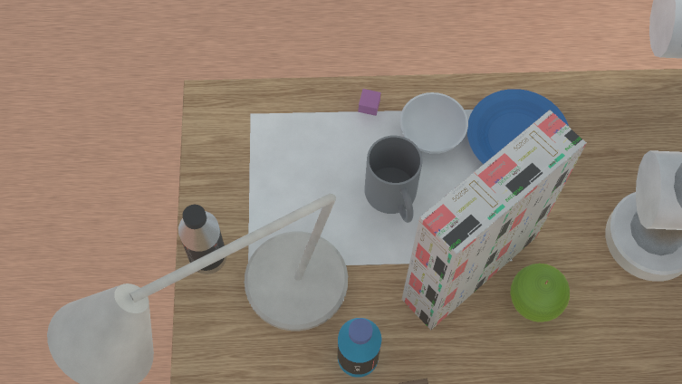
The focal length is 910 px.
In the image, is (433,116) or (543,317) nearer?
(543,317)

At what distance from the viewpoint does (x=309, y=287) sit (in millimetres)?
1275

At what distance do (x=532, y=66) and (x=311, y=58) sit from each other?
58.8cm

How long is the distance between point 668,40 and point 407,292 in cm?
48.2

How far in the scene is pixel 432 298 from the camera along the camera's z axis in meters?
1.174

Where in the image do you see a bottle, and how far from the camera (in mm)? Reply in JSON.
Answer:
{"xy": [200, 236], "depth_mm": 1199}

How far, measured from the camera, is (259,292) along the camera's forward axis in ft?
4.170

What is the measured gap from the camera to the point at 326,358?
1252 mm

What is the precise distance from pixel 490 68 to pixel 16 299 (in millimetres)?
1316

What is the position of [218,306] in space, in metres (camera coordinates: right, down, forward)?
(-0.172, 0.162, 1.282)

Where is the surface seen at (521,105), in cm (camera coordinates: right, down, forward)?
(28.2, -13.6, 141.6)

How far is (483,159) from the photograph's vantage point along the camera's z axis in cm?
136.6

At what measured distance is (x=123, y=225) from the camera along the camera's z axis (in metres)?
2.196

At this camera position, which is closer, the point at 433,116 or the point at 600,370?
the point at 600,370

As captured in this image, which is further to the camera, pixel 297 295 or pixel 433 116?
pixel 433 116

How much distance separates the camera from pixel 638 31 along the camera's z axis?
2.456 metres

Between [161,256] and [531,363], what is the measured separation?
114.5cm

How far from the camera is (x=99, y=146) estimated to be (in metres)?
2.287
